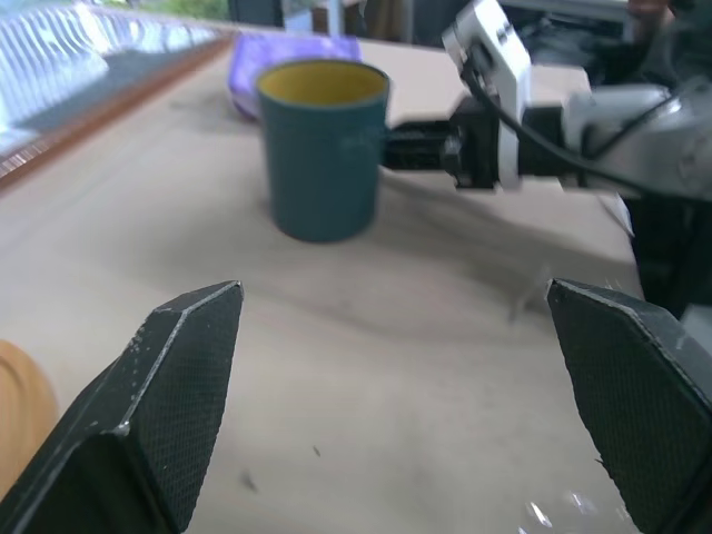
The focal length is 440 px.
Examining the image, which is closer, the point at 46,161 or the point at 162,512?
the point at 162,512

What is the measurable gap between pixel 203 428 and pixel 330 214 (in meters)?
0.204

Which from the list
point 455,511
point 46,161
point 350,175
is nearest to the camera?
point 455,511

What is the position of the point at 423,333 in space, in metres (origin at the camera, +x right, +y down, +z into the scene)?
(0.035, 0.034, 0.232)

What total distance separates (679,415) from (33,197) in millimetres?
389

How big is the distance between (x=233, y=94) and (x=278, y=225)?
175 millimetres

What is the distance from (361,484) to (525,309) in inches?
5.29

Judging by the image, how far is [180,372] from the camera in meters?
0.068

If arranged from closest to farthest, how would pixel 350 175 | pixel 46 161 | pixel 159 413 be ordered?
pixel 159 413 < pixel 350 175 < pixel 46 161

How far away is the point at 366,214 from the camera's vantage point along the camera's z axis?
28.8 cm

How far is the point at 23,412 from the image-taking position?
17.1 centimetres

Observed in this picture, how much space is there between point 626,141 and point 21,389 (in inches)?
12.29

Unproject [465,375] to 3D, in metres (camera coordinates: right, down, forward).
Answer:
(0.053, 0.052, 0.212)

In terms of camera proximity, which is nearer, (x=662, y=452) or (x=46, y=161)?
(x=662, y=452)

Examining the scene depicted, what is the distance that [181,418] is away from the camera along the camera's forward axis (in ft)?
0.223

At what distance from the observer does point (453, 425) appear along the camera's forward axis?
19.1 centimetres

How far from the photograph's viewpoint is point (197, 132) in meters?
0.396

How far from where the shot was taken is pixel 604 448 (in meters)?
0.078

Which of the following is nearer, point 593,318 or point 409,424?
point 593,318

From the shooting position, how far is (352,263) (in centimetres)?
27.1

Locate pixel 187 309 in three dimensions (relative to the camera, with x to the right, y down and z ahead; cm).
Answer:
(-2.8, 0.7, 7.4)

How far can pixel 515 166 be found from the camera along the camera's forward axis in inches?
10.29

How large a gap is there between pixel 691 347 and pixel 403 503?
13.2 centimetres
